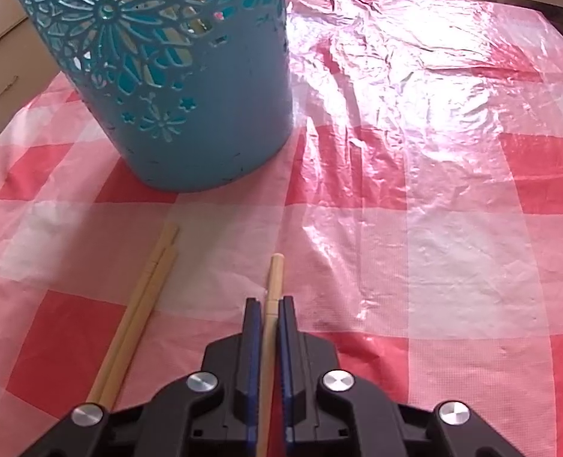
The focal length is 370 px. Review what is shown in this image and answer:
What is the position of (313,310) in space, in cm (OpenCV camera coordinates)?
(1.2, 3.0, 13.0)

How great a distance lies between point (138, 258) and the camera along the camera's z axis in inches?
6.21

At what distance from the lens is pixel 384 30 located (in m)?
0.252

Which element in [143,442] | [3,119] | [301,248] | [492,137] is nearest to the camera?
[143,442]

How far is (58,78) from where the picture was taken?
313 millimetres

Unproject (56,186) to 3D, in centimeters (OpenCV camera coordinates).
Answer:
(-14.4, -2.6, 20.4)

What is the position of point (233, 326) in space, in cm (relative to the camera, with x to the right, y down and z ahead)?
(-1.7, 3.6, 13.2)

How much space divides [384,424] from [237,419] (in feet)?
0.102

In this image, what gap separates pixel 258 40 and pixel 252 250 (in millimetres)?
86

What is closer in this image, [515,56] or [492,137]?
[492,137]

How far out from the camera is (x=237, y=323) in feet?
0.433

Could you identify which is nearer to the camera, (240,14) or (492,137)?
(240,14)

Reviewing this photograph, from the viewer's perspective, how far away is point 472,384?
10.2 cm

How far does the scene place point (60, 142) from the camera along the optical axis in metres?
0.235

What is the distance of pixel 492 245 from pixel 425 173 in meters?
0.047

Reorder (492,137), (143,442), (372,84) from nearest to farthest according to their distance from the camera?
(143,442)
(492,137)
(372,84)

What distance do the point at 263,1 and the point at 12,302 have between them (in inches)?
7.34

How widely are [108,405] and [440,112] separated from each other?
0.699 feet

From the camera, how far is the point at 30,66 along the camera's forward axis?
40.97 inches

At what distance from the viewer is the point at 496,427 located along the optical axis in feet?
0.296

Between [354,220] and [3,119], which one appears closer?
[354,220]

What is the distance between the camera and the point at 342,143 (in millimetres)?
181

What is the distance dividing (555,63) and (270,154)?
23.0 centimetres
